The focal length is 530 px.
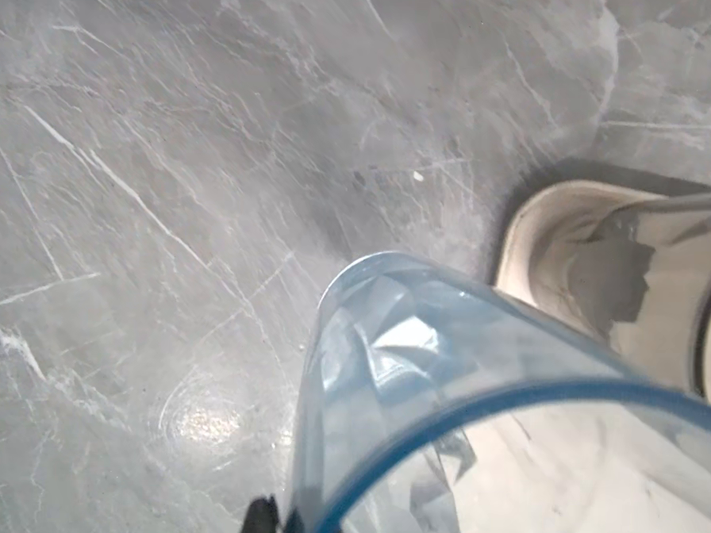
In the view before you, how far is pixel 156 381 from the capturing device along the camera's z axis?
0.933 feet

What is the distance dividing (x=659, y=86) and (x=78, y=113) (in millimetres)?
297

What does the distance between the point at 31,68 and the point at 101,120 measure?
0.044 metres

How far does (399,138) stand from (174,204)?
0.398ft

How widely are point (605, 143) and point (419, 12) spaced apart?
0.113m

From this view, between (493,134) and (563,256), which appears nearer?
(563,256)

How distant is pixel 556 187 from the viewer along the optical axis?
271 mm

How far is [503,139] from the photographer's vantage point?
0.279 m

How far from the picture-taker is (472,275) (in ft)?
0.944

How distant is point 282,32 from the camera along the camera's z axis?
0.263 m

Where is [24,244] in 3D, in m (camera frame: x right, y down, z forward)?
(-0.178, -0.011, 0.269)

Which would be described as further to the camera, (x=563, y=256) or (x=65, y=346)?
(x=65, y=346)

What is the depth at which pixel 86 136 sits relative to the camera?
263 millimetres

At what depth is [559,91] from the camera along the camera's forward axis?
0.277 m

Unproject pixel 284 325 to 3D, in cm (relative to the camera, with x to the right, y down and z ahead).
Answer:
(-4.0, 2.9, 28.5)

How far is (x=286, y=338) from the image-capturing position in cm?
28.6

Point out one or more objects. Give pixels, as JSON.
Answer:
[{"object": "pale blue glass", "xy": [513, 485]}]

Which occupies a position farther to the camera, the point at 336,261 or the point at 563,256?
the point at 336,261
